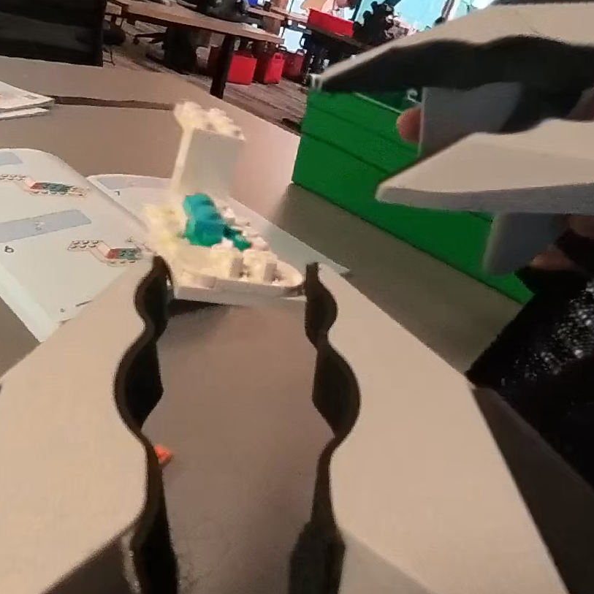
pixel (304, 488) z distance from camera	23.5 centimetres.
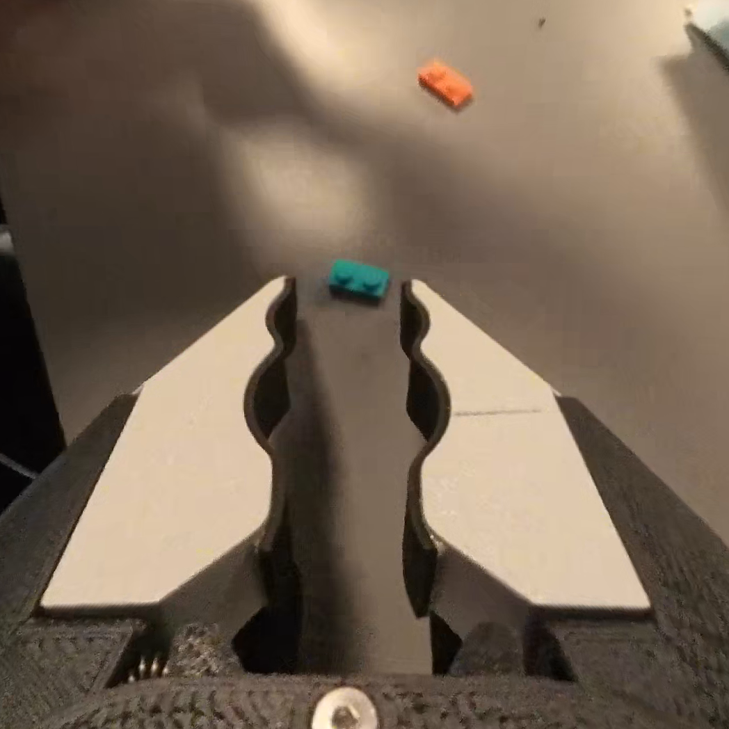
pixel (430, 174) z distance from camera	17.1 centimetres.
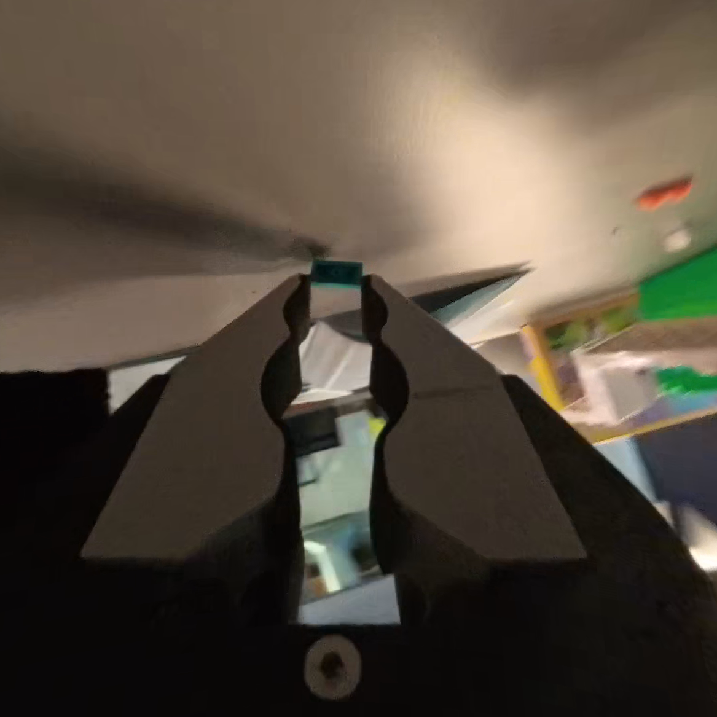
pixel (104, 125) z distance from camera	7.2 centimetres.
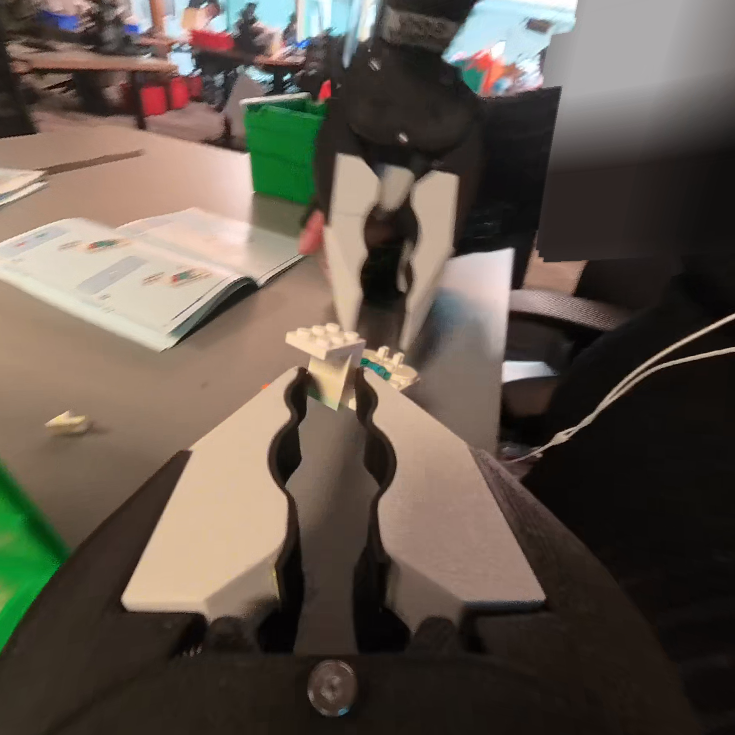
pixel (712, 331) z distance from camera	20.8 centimetres.
